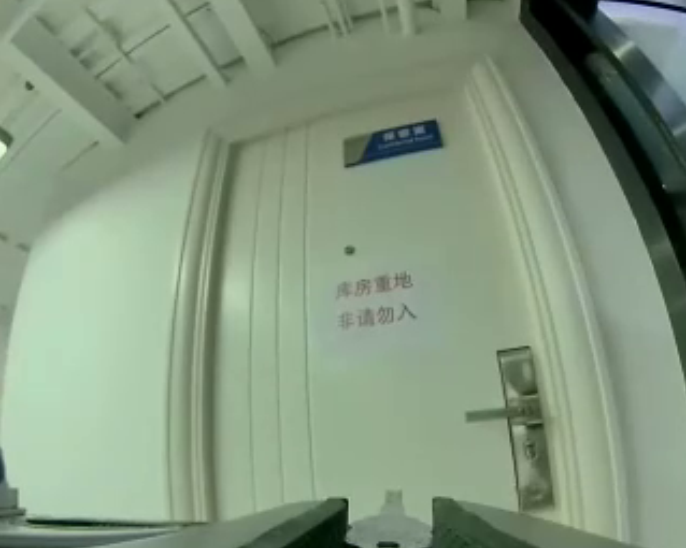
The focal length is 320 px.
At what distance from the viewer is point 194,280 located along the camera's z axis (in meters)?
0.918

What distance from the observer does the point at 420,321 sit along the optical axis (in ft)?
2.263

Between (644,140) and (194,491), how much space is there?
140.8cm

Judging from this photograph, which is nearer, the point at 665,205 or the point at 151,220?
the point at 665,205

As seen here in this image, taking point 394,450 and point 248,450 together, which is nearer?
point 394,450

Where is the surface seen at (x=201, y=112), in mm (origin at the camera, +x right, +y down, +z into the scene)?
(-635, -738, 1401)

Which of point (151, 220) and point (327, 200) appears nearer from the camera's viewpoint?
point (327, 200)

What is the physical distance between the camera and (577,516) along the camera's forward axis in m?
0.389

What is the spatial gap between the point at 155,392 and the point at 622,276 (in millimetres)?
1177

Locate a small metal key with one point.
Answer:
(388, 538)

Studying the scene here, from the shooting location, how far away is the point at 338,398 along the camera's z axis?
0.668 meters

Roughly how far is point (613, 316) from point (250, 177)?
1.096 m

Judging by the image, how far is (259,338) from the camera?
80.1 cm

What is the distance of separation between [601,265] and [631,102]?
0.514 metres

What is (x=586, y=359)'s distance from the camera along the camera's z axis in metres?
0.496

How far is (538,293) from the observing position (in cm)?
60.2

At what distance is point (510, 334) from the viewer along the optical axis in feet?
2.011

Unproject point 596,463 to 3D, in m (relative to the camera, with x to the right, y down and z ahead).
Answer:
(0.452, 0.318, 0.409)
